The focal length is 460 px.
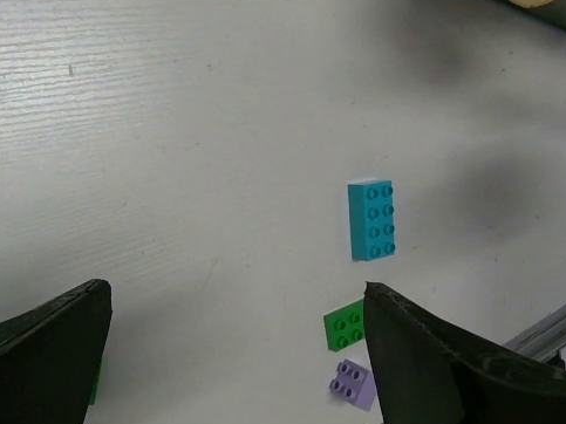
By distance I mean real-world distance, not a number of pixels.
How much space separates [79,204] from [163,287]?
7.8 cm

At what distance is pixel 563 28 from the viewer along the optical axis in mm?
536

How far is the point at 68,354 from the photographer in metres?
0.112

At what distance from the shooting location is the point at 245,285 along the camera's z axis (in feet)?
1.124

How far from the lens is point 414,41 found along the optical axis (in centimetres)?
41.9

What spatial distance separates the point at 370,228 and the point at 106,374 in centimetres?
23.0

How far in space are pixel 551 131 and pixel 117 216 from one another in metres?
0.493

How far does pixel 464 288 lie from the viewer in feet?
1.587

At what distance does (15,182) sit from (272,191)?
0.174m

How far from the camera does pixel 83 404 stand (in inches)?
4.81

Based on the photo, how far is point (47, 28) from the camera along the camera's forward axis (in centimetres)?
26.0

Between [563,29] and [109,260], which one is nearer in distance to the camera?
[109,260]

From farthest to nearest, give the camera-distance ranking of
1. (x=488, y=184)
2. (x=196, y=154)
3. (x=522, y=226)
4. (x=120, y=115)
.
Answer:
(x=522, y=226), (x=488, y=184), (x=196, y=154), (x=120, y=115)

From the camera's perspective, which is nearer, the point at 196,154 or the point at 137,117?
the point at 137,117

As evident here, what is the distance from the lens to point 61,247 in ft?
0.889

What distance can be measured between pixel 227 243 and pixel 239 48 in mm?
138

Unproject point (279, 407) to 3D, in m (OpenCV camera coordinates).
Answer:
(-0.003, 0.160, 0.368)

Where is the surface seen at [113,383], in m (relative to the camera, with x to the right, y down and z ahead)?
(-0.113, 0.114, 0.292)

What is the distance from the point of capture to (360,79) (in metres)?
0.389

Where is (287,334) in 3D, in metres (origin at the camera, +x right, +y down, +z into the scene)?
(0.004, 0.099, 0.367)

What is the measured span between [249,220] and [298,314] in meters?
0.090

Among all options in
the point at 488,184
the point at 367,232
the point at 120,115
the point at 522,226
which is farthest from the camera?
the point at 522,226

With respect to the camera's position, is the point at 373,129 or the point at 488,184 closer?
the point at 373,129
